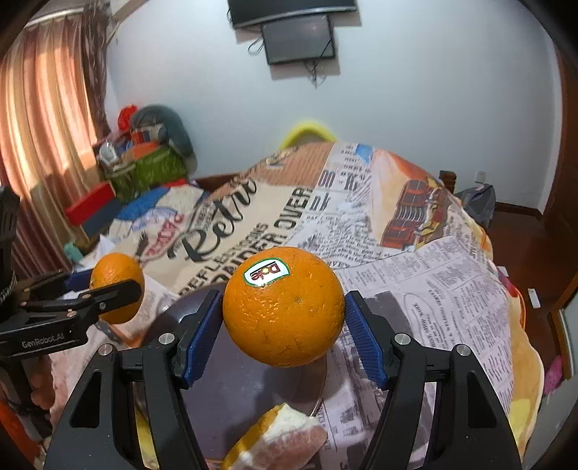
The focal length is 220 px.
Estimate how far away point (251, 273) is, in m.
0.103
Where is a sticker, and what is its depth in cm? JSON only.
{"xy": [270, 270], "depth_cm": 10.2}
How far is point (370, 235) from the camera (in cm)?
31.9
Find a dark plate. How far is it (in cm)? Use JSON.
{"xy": [235, 389], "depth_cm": 16.6}
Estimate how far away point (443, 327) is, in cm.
17.7
